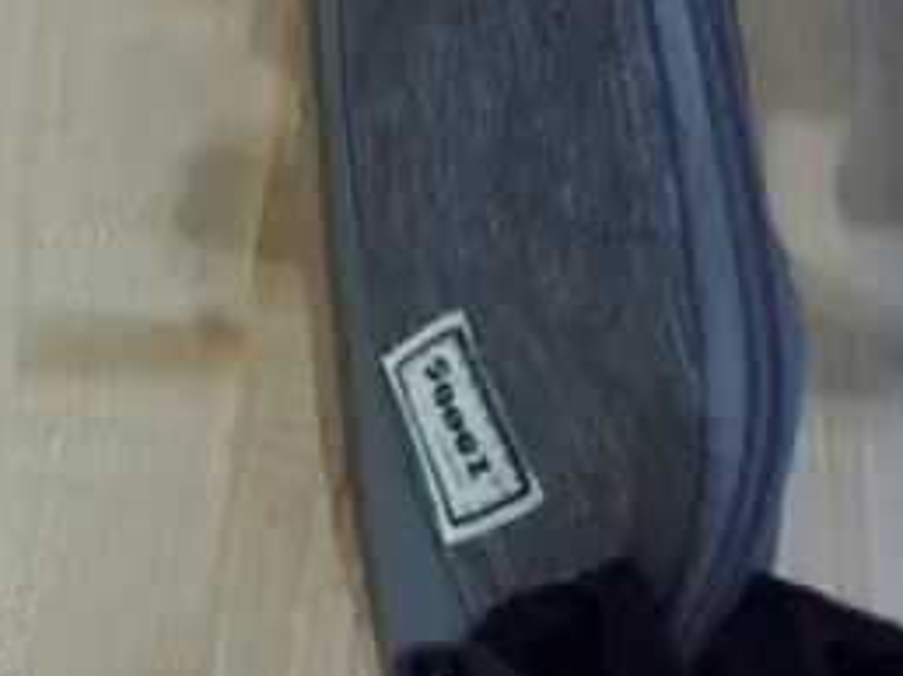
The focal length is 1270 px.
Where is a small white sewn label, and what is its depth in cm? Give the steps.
Location: (481, 474)
Endpoints: (414, 336), (497, 525)
Size in the image = √((497 - 414)² + (525 - 336)²) = 206 px
Real size ≈ 3.7 cm
Distance from the camera = focal length · real size / size in the image = 1270 · 3.7 / 206 = 22.8 cm
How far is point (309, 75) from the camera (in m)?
0.293
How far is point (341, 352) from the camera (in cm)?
26.9
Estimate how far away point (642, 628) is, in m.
0.157
